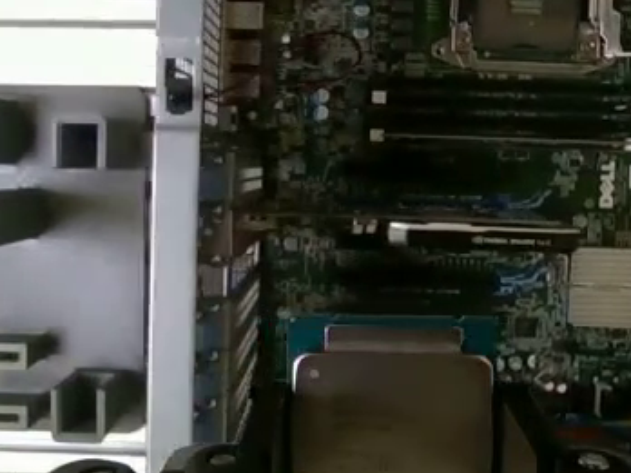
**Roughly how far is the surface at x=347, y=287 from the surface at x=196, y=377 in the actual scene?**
0.158 m

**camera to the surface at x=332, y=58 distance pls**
0.395 m

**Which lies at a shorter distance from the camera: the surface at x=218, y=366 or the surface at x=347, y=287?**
the surface at x=218, y=366

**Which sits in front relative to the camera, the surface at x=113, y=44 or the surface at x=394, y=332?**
the surface at x=394, y=332

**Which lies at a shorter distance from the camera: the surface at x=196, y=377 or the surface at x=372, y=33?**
the surface at x=196, y=377

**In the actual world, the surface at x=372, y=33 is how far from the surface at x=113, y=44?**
0.155 m

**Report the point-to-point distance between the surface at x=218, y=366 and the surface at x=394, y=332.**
0.156 m

